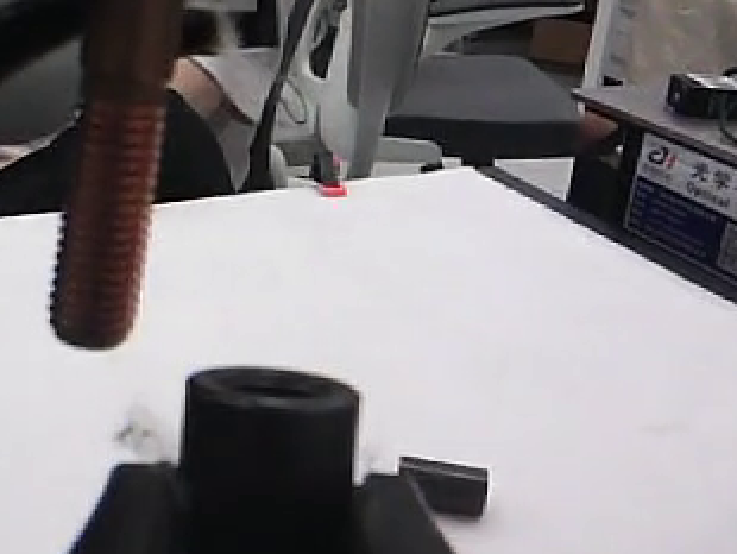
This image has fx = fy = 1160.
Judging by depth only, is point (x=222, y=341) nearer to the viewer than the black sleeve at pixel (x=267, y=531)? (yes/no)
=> No
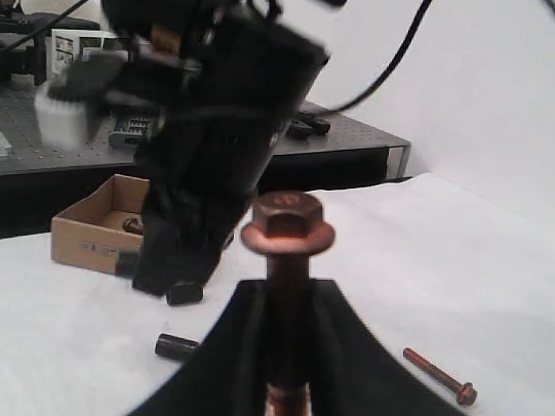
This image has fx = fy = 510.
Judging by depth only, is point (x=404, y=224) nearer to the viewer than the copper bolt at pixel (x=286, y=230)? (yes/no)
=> No
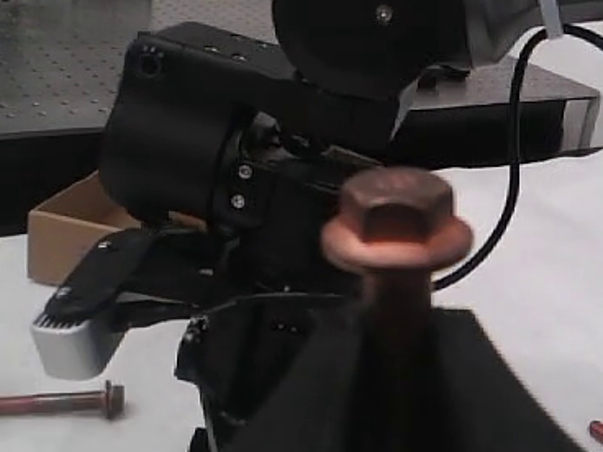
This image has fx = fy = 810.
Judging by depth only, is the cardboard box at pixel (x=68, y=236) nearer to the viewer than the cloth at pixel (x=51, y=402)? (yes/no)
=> No
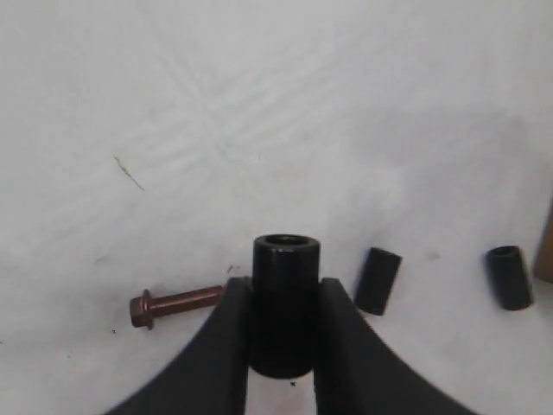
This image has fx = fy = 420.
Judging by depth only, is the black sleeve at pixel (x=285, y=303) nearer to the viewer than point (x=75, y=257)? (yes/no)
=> Yes
